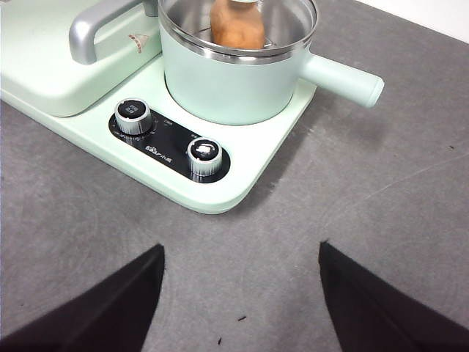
<question>In your own frame, how far and which ways do you need to move to touch the knob @ (133, 113), in inches? Round it.</question>
<answer>4 in to the left, 0 in up and 9 in forward, gripper frame.</answer>
<question>The pot @ (227, 86), relative to the gripper: left side or right side?</question>
<answer>left</answer>
<question>Let me know the depth of the lid @ (41, 73). I need it in inches. Round it.</question>
<answer>Looks like 13 in.</answer>
<question>Does the lid @ (41, 73) appear on the right-hand side relative to the gripper?</question>
<answer>No.</answer>
